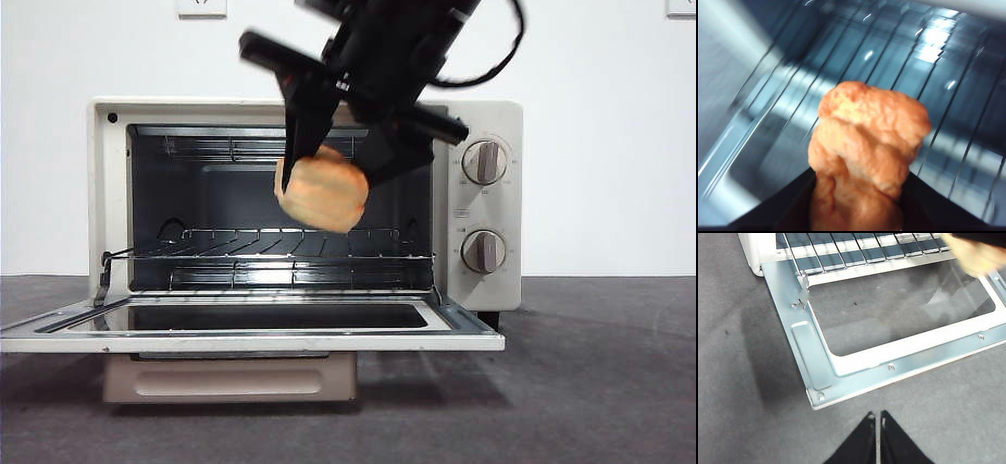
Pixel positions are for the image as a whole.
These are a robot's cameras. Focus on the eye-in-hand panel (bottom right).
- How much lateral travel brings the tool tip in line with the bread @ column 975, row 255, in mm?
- Roughly 87 mm to the right.
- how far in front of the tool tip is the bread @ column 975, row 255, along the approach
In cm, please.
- It's 16.8 cm.
